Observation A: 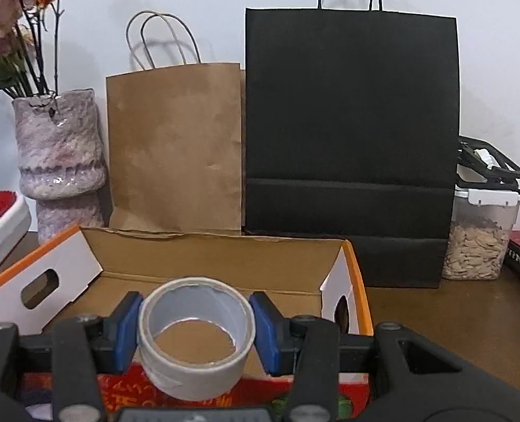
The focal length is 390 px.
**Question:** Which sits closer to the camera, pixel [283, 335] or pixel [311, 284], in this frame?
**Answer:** pixel [283, 335]

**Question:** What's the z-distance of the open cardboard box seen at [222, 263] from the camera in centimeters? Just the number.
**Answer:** 45.1

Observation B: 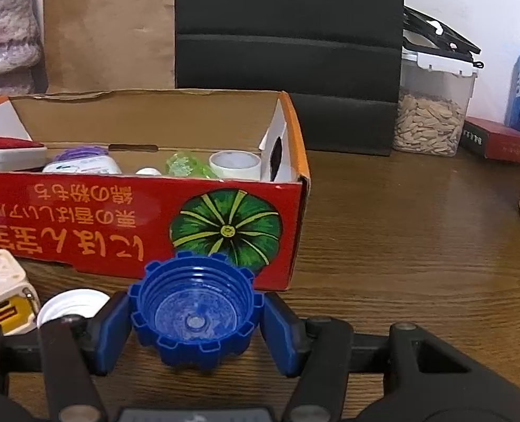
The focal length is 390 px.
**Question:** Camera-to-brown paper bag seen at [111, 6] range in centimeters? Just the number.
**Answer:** 41.9

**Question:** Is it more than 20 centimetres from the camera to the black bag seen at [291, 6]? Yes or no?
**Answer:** yes

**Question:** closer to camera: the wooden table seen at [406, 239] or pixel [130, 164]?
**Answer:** wooden table seen at [406, 239]

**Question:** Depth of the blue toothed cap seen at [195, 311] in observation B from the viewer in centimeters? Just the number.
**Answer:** 14.0

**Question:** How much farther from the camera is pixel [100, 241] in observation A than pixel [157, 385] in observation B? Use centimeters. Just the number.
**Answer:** 29.9

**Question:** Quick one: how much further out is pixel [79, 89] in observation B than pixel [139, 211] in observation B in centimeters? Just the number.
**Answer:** 27.2

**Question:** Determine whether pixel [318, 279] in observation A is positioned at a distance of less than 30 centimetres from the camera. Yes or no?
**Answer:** no

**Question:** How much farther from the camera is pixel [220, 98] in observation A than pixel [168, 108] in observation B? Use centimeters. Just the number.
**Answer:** 8.6

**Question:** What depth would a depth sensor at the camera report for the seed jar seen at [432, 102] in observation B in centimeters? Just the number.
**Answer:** 43.3

